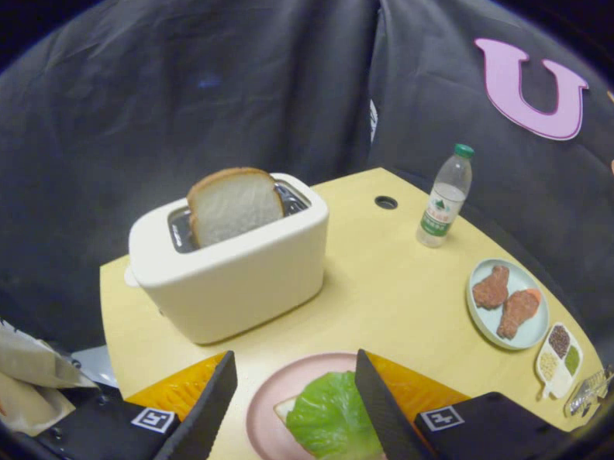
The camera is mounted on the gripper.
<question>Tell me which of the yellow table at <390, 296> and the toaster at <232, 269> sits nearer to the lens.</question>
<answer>Closer: the toaster</answer>
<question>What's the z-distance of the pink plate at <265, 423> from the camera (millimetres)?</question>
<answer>Its depth is about 198 millimetres.</answer>
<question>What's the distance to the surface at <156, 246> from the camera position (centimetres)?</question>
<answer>The depth is 20.8 centimetres.</answer>
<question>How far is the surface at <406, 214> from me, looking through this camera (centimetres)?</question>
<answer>That's 54.6 centimetres.</answer>
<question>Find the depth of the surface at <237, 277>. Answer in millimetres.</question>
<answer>Close to 234 millimetres.</answer>
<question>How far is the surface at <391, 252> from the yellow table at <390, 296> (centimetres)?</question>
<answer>Around 11.0 centimetres, point to point.</answer>
